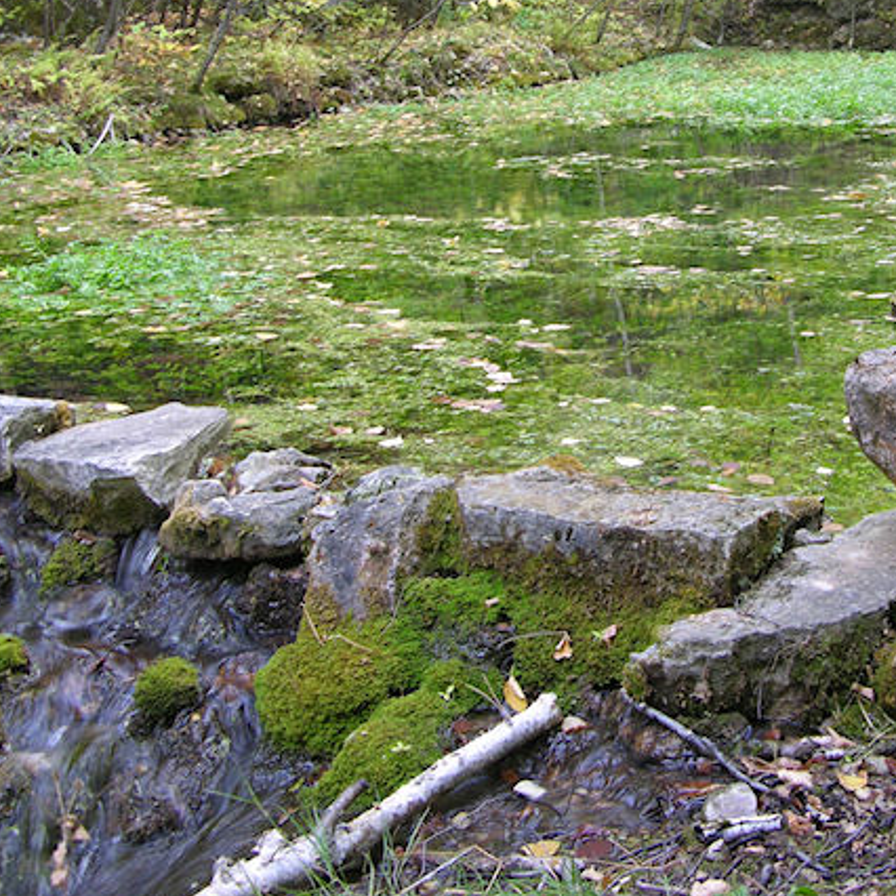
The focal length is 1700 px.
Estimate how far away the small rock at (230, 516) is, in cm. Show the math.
Endpoints: (166, 518), (309, 528)
True size ≈ 29.8 cm
Size in the image = √((309 − 166)² + (528 − 518)²) = 143 px
Depth = focal length × true size / size in the image = 1700 × 29.8 / 143 = 354.3 cm
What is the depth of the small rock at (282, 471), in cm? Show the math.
Endpoints: (231, 474), (331, 466)
True size ≈ 24.5 cm
Size in the image = √((331 − 231)² + (474 − 466)²) = 100 px
Depth = focal length × true size / size in the image = 1700 × 24.5 / 100 = 416.5 cm
